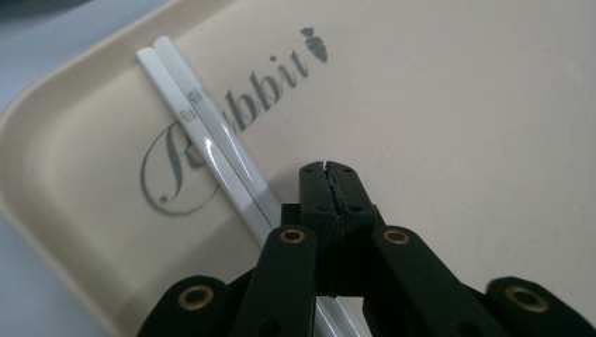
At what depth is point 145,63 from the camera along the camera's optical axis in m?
0.13

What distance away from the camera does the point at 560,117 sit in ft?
0.49

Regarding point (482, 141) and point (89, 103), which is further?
point (482, 141)

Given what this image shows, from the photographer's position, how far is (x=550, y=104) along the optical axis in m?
0.15

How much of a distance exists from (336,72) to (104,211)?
109 millimetres

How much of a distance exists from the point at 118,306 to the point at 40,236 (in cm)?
3.2

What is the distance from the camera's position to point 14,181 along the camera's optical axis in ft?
0.32

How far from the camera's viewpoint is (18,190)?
0.318 feet

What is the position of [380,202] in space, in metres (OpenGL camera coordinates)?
(0.033, -0.014, -0.121)

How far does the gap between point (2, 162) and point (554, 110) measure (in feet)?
0.76

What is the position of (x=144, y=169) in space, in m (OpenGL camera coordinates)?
(-0.057, 0.000, -0.112)

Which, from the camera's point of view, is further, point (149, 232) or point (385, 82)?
point (385, 82)

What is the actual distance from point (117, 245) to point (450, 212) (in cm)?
12.5

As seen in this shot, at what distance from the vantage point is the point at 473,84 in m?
0.15

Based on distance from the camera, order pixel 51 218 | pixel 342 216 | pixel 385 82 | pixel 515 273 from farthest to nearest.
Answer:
pixel 385 82, pixel 515 273, pixel 51 218, pixel 342 216

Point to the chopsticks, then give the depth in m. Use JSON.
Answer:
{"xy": [211, 148], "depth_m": 0.119}

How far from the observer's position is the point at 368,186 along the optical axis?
123 millimetres

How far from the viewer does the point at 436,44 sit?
0.506 feet
